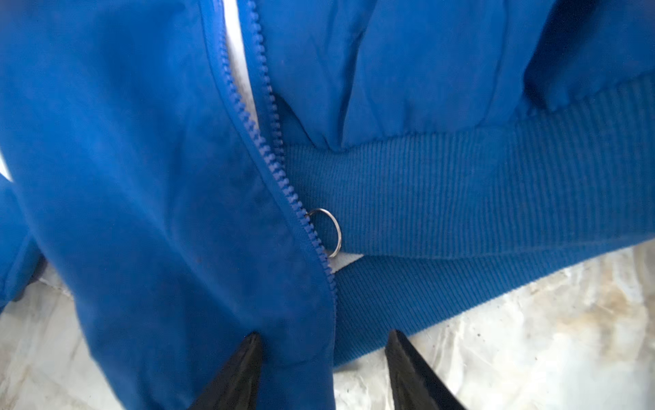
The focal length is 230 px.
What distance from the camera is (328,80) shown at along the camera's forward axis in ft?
0.307

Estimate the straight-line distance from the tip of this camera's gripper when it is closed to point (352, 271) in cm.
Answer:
3.3

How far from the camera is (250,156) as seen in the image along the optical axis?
9.1 cm

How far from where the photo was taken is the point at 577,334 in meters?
0.094

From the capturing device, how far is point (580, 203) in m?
0.069

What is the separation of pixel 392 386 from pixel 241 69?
5.23 inches

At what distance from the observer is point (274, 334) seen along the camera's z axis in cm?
9.5

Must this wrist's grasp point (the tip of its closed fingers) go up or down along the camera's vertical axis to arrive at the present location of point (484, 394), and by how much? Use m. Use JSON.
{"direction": "down", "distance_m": 0.026}

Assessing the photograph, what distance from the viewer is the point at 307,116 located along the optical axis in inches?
3.88

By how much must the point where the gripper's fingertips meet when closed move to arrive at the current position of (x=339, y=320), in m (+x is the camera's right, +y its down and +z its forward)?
(0.009, -0.004, 0.016)

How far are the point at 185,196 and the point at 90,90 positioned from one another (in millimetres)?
44

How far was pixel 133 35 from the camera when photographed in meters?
0.082

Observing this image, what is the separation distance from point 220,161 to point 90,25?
5.7 cm

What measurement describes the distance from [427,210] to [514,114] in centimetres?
3.8

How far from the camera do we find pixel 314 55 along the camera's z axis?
9.3 centimetres

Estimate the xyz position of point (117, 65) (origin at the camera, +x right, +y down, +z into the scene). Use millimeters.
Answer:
(-72, -49, 80)

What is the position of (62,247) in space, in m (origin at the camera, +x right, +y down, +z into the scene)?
(-0.102, 0.011, 0.089)

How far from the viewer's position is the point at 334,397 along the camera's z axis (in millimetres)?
118

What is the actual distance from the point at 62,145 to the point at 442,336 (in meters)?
0.173

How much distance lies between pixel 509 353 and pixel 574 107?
0.307 feet

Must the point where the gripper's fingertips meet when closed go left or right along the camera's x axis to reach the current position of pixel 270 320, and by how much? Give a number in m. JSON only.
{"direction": "left", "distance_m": 0.021}

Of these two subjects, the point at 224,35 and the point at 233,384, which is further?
the point at 224,35

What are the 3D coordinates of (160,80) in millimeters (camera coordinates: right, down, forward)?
(-62, -48, 87)

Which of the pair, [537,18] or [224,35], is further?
[224,35]

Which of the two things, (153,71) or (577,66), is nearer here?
(577,66)
